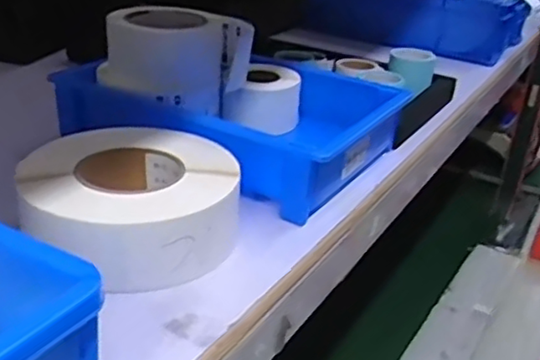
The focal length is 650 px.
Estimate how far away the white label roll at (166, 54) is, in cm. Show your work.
Opposite edges: (106, 38), (249, 67)
Real span ≈ 14.8 cm
Span in pixels = √((249 − 106)² + (67 − 38)²) = 146 px
Distance from the camera = focal length × real span / span in pixels = 650 × 14.8 / 146 = 65.9 cm
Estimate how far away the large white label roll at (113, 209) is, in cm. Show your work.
Opposite edges: (18, 209), (238, 209)
Real span ≈ 16.7 cm
Span in pixels = 238 − 18 = 220 px
Distance from the camera = focal length × real span / span in pixels = 650 × 16.7 / 220 = 49.3 cm
